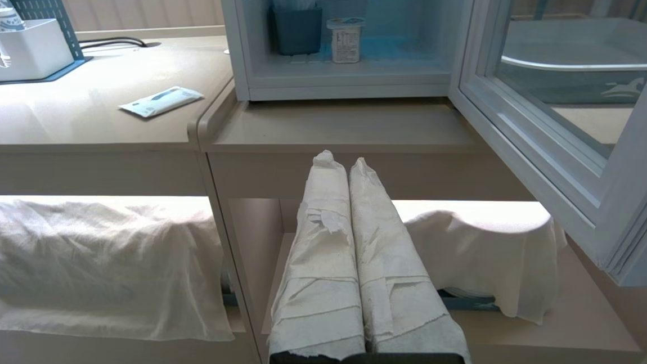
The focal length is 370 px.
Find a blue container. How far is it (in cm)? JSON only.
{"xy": [297, 23], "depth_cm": 64.3}
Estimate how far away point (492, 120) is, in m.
0.442
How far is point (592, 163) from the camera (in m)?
0.312
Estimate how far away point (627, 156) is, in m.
0.252
